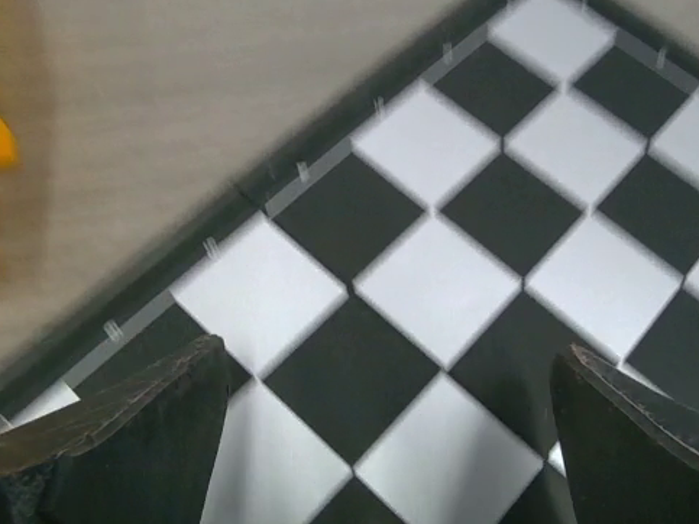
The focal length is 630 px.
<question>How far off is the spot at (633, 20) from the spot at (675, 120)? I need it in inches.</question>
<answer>1.9 inches</answer>
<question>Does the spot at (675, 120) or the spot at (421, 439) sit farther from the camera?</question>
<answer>The spot at (675, 120)</answer>
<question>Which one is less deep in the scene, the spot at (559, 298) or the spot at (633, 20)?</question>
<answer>The spot at (559, 298)</answer>
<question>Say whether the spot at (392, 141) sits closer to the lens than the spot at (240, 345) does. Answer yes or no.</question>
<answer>No</answer>
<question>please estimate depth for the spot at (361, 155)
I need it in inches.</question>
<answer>7.9 inches</answer>
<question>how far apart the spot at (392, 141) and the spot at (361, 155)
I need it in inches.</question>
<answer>0.5 inches</answer>
